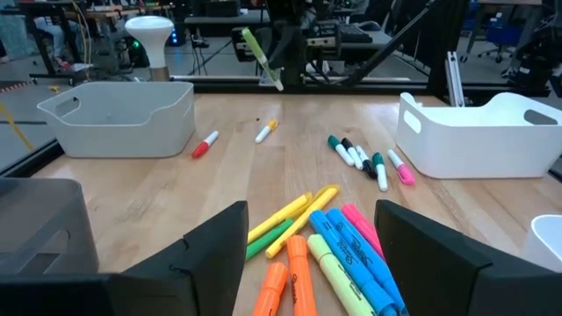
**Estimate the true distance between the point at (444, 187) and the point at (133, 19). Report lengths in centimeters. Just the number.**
63.1

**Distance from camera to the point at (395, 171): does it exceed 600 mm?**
no

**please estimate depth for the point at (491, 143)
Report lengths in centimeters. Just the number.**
36.1

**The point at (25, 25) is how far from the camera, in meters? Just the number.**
3.048

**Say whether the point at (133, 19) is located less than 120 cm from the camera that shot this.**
yes

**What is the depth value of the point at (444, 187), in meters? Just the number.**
0.375

